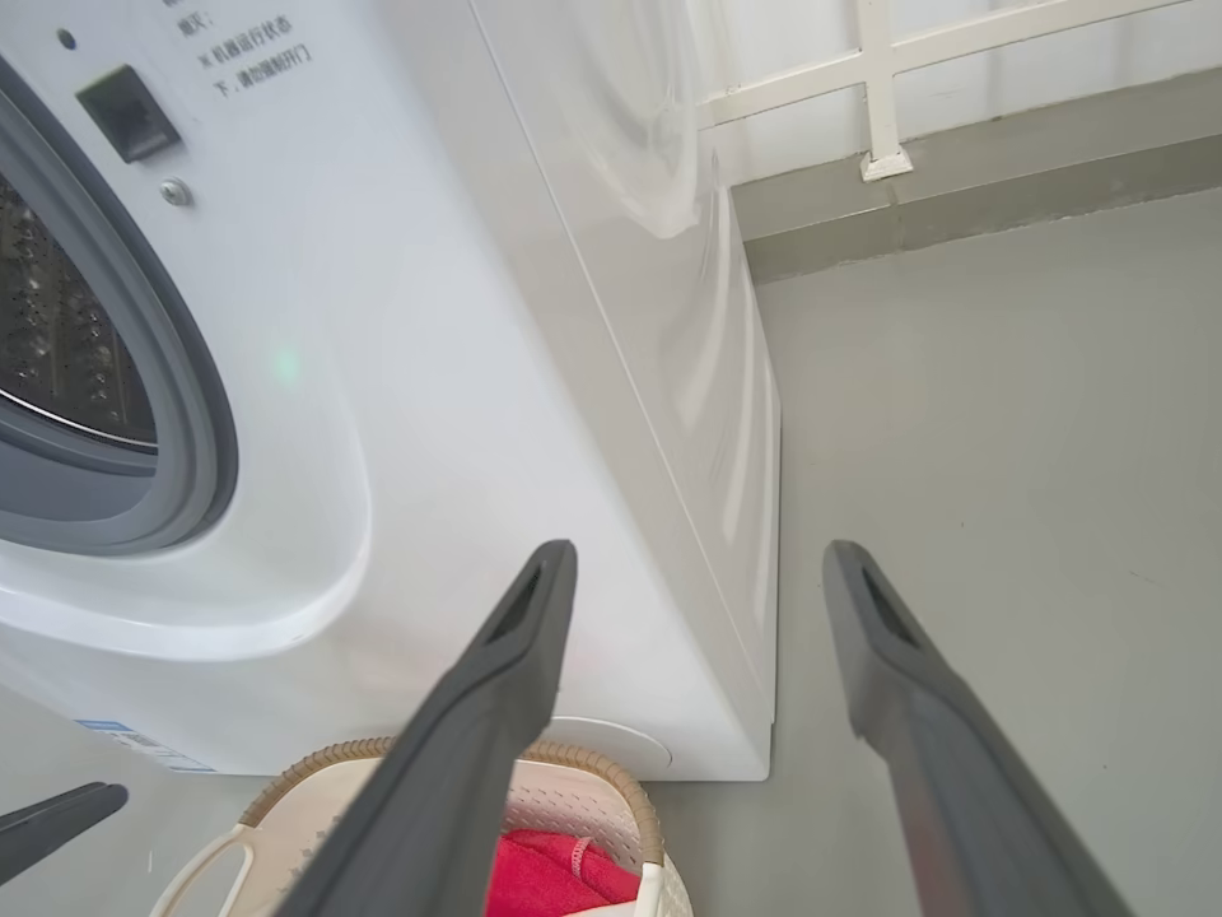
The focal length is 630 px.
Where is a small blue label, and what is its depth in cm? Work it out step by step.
Location: (140, 745)
Edge pixels: (90, 719), (201, 774)
Size in pixels = sqrt((201 - 90)^2 + (774 - 719)^2) = 124 px
Real size ≈ 11.9 cm
Distance = focal length * real size / size in pixels = 630 * 11.9 / 124 = 60.5 cm
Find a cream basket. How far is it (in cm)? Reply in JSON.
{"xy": [592, 760], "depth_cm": 36.5}
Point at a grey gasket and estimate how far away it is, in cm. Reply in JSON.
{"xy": [172, 383], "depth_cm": 25.4}
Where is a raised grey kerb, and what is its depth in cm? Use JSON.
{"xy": [1076, 166], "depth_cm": 87.1}
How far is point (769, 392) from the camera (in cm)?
70.0
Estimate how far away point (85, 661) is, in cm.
44.6
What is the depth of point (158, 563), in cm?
37.0
